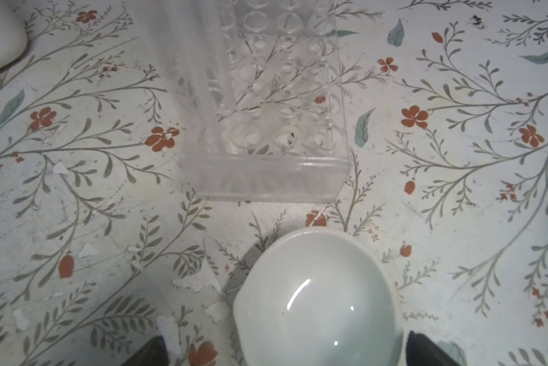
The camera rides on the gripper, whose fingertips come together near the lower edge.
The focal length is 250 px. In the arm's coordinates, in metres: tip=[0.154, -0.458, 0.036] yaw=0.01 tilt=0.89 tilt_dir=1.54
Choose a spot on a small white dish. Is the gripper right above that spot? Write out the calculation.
Small white dish: at (314, 305)
Where the gripper would land: (284, 349)
Error right in the picture ≈ 0.015 m
Error up in the picture ≈ 0.017 m
Picture right, in the arm's axes = (cos(yaw), sin(yaw)) = (cos(0.01), sin(0.01)) = (1.000, 0.010)
Picture up, in the arm's axes = (-sin(yaw), cos(yaw)) = (-0.010, 1.000)
Move = error right · picture right + error up · picture up = 0.015 · (1.000, 0.010) + 0.017 · (-0.010, 1.000) = (0.015, 0.017) m
New position = tip + move = (0.154, -0.458) + (0.015, 0.017) = (0.169, -0.441) m
Length of the move = √(0.015² + 0.017²) = 0.023 m
Lined up (within 0.02 m)? 0.023 ≥ 0.02, so no
